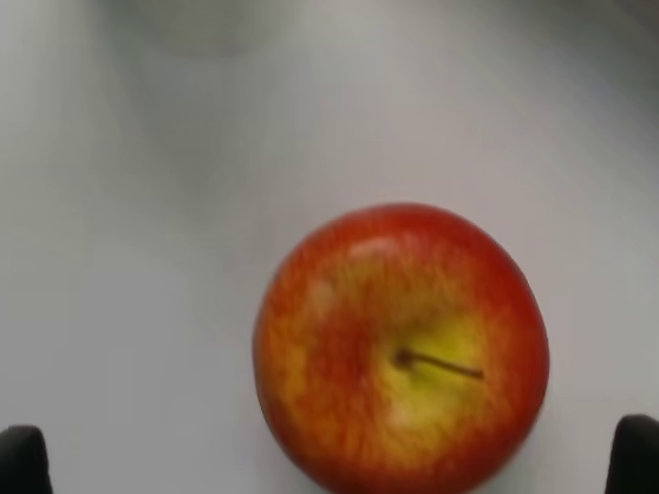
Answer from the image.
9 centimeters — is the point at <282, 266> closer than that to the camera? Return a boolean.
false
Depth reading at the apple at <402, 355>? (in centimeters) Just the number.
17.4
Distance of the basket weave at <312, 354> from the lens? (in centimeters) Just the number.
not in view
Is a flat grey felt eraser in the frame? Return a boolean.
false
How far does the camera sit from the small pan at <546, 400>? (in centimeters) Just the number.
can't see any small pan
